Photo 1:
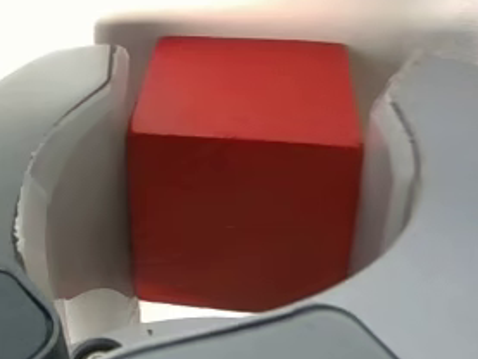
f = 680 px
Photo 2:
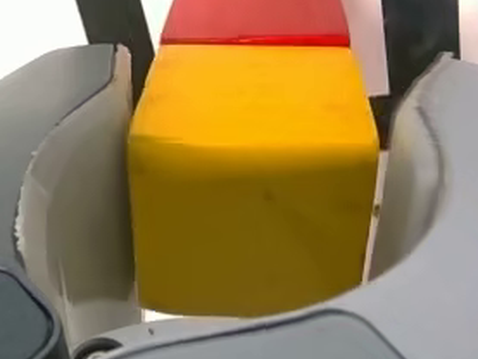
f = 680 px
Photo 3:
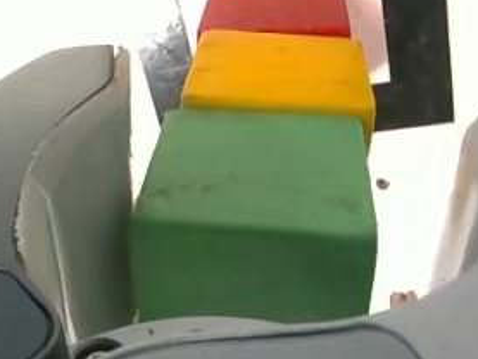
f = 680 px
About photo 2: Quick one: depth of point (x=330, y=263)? 11.7 centimetres.
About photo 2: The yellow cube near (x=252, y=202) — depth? 11.1 centimetres.
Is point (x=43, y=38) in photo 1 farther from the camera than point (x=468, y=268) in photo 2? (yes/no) Yes.
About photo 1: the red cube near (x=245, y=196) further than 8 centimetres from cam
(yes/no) Yes.
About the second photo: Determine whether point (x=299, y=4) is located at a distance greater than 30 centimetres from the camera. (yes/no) No.
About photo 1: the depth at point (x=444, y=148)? 8.5 centimetres.
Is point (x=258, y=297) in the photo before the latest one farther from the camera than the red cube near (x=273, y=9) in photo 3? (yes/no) No.
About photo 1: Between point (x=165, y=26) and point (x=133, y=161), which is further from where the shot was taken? Point (x=165, y=26).
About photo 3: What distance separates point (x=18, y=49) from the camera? 22.7 centimetres.
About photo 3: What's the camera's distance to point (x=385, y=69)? 22.4 centimetres.
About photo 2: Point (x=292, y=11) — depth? 14.9 centimetres.
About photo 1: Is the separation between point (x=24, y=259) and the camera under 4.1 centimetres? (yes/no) No.
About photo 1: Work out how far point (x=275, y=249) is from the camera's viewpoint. 12.0 centimetres.
